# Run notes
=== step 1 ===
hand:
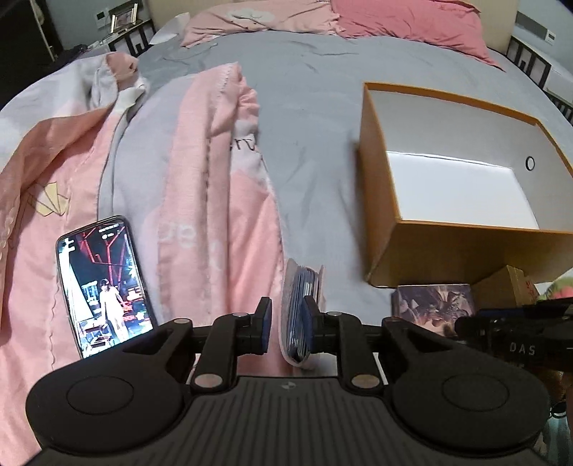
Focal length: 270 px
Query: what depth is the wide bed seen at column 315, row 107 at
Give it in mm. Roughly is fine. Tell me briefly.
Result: Estimated at 453 millimetres.
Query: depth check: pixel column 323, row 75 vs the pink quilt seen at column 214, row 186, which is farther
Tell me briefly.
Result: It's pixel column 323, row 75.
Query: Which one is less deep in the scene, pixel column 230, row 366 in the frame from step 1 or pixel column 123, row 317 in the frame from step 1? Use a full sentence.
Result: Pixel column 230, row 366 in the frame from step 1 is the nearer one.
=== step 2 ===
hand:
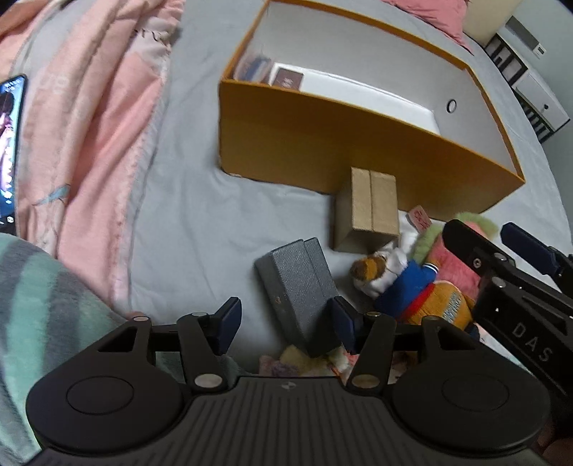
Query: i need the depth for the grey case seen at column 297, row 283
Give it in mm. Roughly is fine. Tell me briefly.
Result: I'd estimate 156 millimetres.
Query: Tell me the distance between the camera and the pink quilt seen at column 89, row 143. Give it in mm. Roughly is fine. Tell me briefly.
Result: It's about 202 millimetres away.
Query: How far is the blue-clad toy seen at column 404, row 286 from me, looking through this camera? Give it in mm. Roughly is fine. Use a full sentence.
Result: The blue-clad toy seen at column 404, row 286 sits about 193 millimetres away.
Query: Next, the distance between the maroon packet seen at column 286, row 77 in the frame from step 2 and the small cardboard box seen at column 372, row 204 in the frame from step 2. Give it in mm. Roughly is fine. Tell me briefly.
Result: 132 millimetres or so.
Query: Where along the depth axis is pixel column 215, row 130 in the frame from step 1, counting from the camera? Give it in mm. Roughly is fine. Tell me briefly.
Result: The depth is 243 millimetres.
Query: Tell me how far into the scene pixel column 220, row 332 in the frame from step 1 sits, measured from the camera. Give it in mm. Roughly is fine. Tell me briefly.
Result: 86 millimetres.
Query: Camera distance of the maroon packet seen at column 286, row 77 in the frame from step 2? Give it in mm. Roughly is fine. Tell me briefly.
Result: Somewhere near 200 millimetres.
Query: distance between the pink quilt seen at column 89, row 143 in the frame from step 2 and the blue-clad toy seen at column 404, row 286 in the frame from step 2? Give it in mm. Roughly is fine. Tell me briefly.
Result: My estimate is 321 millimetres.
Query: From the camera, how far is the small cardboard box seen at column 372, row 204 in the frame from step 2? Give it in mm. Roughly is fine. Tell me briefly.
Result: 214 millimetres or so.
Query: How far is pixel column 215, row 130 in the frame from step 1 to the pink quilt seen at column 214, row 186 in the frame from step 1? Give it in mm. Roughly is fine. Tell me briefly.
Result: Straight line: 61 millimetres.
